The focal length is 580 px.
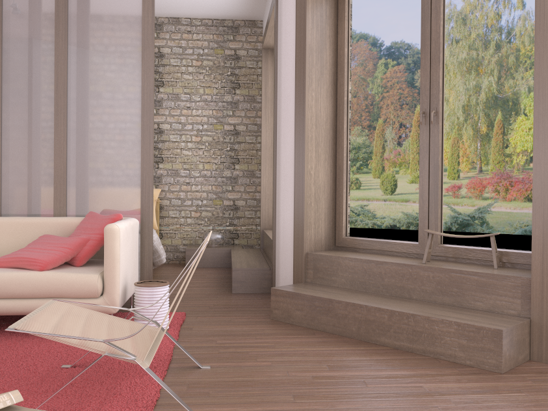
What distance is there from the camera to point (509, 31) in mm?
3841

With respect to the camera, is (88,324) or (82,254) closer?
(88,324)

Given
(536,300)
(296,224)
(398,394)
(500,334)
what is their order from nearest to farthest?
(398,394), (500,334), (536,300), (296,224)

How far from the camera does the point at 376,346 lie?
12.0ft

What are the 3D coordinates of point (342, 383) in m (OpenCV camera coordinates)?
(0.35, 0.91, 2.96)

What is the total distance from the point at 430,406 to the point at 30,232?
3259mm

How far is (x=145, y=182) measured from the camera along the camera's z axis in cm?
479

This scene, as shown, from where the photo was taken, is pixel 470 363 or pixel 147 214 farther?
pixel 147 214

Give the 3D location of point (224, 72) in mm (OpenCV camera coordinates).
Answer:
(-656, -1765, 7626)

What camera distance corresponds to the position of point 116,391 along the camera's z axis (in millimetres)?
2781

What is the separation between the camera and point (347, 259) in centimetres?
438

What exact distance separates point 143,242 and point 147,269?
0.23m

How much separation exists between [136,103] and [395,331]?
2768 millimetres

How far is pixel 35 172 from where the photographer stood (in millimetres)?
4774

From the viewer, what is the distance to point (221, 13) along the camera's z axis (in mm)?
7358

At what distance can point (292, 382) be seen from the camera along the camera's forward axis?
2.97 m

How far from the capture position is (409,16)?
4.38 meters

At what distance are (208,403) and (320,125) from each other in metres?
2.69

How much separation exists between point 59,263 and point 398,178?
255 centimetres

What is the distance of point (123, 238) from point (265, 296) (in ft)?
5.94

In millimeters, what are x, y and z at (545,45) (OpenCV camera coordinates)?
(1566, -926, 3298)

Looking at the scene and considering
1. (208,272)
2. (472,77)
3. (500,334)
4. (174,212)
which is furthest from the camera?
(174,212)

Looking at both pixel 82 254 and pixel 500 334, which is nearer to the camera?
pixel 500 334
